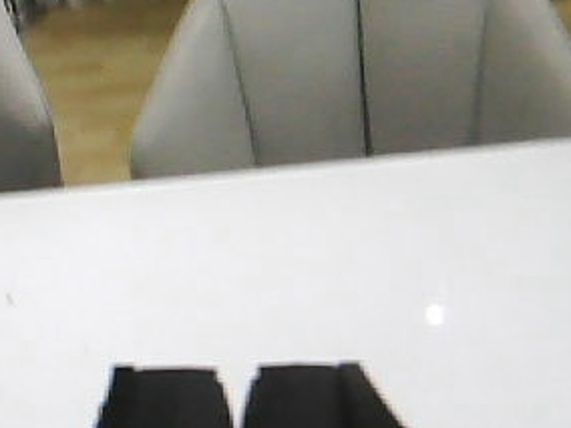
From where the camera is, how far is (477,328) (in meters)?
0.688

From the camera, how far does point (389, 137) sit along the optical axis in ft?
3.517

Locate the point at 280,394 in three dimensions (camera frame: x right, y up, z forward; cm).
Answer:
(-0.1, -2.0, 11.1)

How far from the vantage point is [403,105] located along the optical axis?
3.448 ft

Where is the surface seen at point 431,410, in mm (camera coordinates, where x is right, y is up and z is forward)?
(89, -121, 626)

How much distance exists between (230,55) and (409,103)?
195 millimetres

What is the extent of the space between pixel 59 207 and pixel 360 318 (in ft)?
1.117

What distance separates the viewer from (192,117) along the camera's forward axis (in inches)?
40.42

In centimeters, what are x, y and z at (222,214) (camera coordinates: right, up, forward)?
(-5.5, 0.0, 86.4)

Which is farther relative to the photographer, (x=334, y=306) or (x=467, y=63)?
(x=467, y=63)

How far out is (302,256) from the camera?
792 mm

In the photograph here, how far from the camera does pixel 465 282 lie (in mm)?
734

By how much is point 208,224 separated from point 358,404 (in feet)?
2.456

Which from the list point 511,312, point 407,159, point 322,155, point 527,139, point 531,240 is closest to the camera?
point 511,312

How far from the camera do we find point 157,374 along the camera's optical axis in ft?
0.374

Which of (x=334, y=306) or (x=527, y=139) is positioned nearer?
(x=334, y=306)

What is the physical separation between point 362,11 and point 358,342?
1.536 feet

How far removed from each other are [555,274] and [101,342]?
33.3 cm

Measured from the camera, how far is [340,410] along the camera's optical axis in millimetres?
109

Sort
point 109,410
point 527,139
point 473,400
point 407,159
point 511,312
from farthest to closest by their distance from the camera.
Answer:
point 527,139
point 407,159
point 511,312
point 473,400
point 109,410

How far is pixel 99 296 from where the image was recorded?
0.778m

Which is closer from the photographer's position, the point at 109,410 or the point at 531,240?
the point at 109,410

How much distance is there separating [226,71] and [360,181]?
0.792ft
